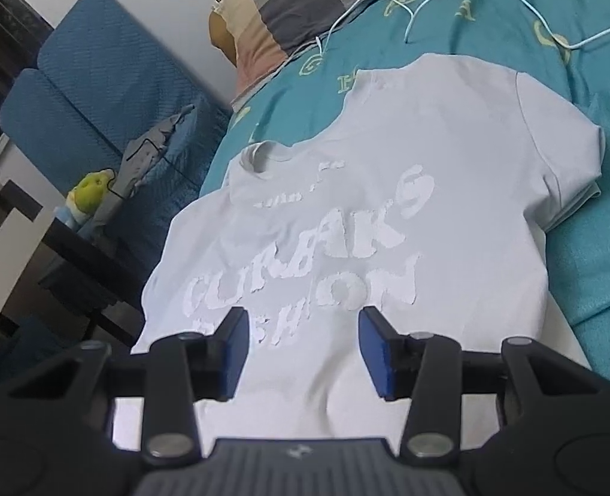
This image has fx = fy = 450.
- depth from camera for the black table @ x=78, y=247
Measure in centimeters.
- Roughly 86.9 cm.
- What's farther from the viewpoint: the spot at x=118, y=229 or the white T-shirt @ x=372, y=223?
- The spot at x=118, y=229.
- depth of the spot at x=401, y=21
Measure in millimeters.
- Roughly 630 mm.
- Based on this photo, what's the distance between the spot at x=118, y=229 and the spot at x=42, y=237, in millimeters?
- Roughly 343 mm.
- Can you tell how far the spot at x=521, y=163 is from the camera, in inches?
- Roughly 11.0 in.
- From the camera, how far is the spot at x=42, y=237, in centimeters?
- Roughly 78.7 cm.
